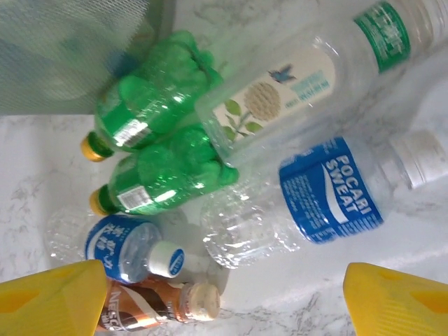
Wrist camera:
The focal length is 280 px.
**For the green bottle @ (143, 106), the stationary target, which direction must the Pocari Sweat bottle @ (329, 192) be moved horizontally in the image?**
left

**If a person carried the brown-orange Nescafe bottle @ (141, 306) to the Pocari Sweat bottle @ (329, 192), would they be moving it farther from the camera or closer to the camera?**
closer

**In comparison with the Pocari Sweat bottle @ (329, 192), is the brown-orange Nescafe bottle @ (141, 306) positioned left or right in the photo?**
left

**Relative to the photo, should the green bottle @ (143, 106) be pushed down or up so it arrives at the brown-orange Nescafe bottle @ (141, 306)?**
down

